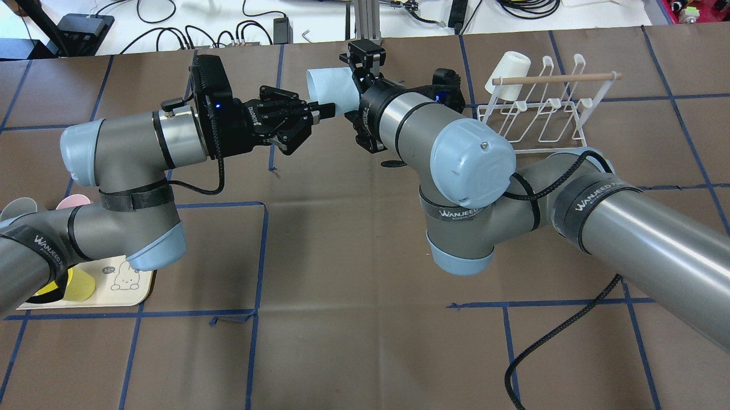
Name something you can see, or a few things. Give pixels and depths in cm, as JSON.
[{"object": "white ikea cup", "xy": [512, 64], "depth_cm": 81.9}, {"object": "black power adapter", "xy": [282, 30], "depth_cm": 120.9}, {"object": "white wire cup rack", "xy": [552, 114], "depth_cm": 95.0}]
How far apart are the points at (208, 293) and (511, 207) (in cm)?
63.8
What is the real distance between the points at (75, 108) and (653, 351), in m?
1.42
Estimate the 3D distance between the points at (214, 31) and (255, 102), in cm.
84.1
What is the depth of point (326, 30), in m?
1.22
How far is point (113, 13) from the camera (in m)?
1.30
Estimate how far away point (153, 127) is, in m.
0.48
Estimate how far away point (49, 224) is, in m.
0.49
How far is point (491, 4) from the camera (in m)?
1.22
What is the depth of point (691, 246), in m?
0.31
